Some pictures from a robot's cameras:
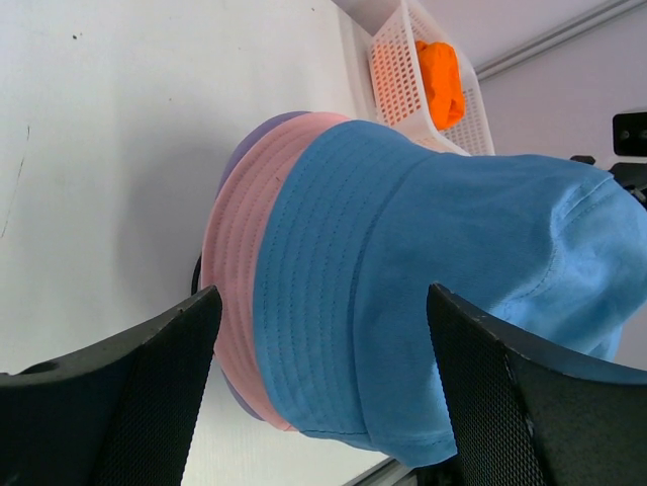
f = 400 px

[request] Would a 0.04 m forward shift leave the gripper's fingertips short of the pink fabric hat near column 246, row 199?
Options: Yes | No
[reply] Yes
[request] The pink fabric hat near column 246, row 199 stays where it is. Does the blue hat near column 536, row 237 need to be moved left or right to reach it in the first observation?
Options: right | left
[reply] left
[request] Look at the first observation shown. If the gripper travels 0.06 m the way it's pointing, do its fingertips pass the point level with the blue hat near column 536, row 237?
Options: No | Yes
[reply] Yes
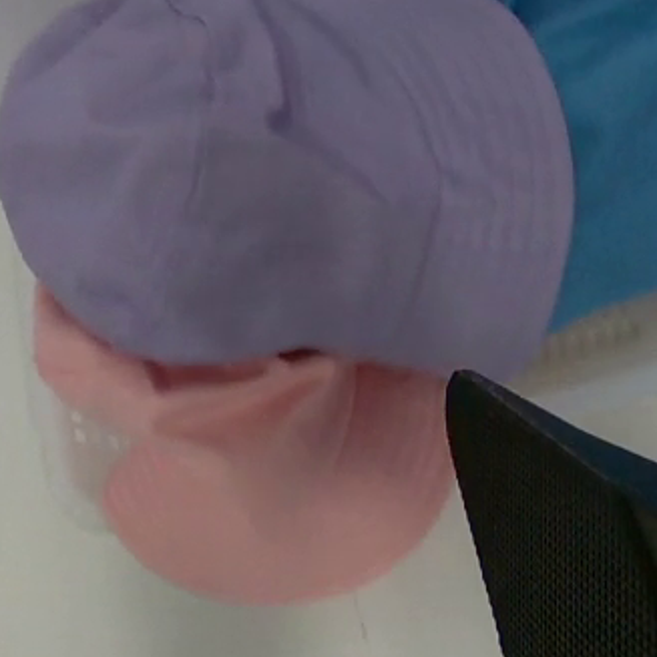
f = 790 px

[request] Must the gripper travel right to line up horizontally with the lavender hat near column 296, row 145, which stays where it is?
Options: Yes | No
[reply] Yes
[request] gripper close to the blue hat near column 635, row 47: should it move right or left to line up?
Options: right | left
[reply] right
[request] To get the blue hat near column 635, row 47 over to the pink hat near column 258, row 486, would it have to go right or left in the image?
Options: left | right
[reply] left
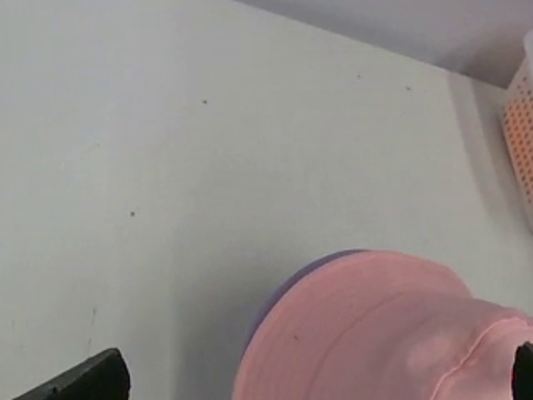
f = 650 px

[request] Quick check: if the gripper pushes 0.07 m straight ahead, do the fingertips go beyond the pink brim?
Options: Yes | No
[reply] No
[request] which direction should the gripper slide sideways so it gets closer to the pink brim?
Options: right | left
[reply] left
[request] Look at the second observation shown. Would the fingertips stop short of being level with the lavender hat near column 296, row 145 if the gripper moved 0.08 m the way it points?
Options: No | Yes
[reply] Yes
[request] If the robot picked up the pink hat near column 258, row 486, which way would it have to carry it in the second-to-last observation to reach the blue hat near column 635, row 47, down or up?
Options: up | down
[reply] up
